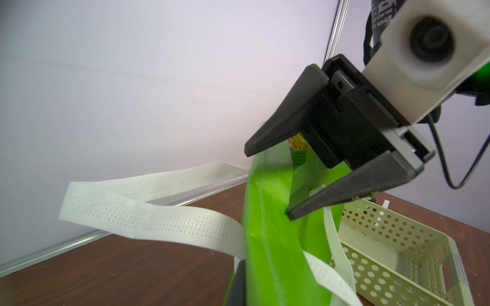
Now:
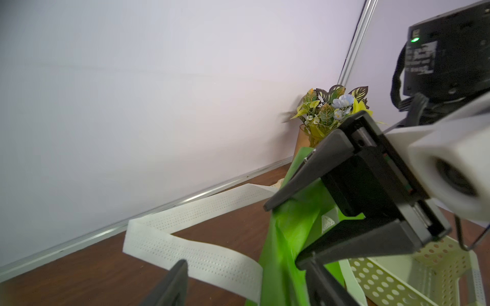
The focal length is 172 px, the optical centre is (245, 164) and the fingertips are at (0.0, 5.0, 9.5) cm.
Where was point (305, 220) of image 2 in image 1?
[281, 176]
